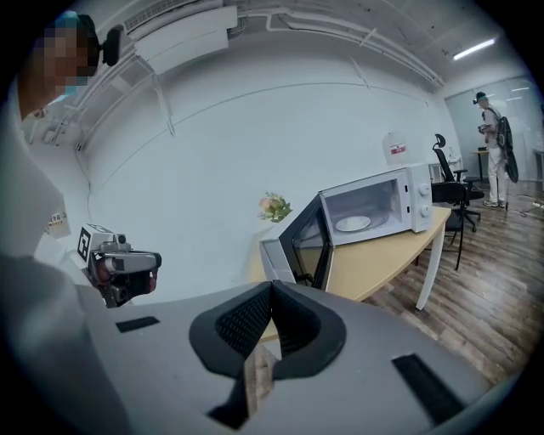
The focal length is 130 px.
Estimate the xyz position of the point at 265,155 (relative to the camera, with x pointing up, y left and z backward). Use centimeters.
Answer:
(59.0, 7.0, -113.3)

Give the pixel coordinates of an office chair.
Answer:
[447,175]

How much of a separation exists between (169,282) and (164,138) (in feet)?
5.281

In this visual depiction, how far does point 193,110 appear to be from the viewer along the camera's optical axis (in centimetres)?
101.7

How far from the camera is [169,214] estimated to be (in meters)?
1.076

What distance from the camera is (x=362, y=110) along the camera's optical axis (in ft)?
3.708

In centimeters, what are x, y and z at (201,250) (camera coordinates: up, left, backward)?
(-32.0, 70.0, -112.7)

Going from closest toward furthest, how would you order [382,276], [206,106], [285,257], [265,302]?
[265,302] < [285,257] < [382,276] < [206,106]

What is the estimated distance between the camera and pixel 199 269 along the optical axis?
114.0 cm

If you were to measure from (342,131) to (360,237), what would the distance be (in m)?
1.330

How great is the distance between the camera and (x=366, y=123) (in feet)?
3.786

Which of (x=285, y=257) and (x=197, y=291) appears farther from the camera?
(x=197, y=291)

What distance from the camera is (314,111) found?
3.654 feet

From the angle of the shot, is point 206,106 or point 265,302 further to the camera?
point 206,106

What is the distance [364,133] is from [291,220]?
5.697 ft

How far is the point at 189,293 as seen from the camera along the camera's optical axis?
113.8cm

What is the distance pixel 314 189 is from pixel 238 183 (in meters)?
0.735

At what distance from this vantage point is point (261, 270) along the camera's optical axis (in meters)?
0.558
